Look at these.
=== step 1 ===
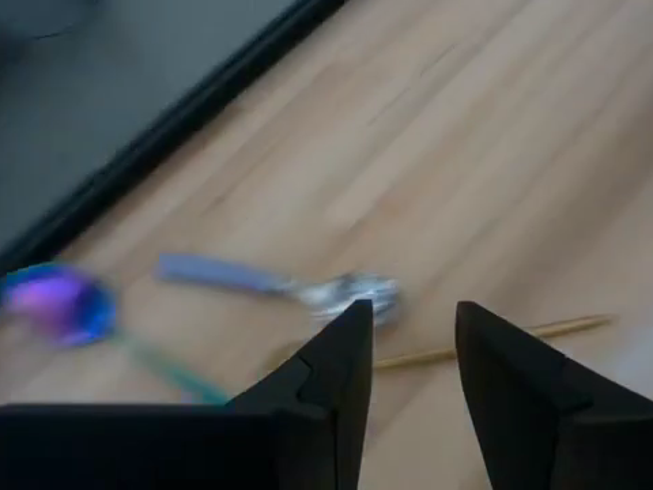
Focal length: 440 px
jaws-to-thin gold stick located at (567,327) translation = Right by 0.084 m; down by 0.056 m; forward by 0.097 m
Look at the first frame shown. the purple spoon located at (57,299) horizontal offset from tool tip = Left by 0.200 m
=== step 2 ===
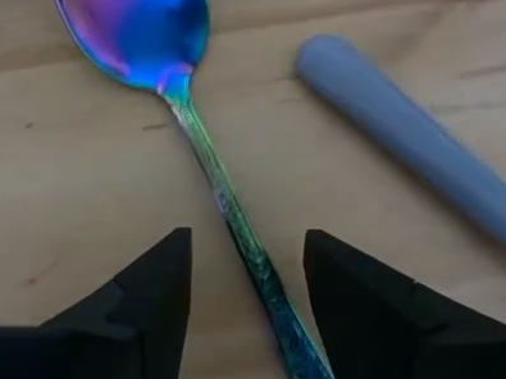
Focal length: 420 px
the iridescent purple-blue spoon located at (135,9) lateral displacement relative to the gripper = Left by 0.032 m
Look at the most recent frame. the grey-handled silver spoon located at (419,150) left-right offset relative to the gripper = Right by 0.045 m
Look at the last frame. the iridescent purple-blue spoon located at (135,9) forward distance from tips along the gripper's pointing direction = 0.021 m
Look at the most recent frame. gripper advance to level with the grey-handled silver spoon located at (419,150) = 0.013 m
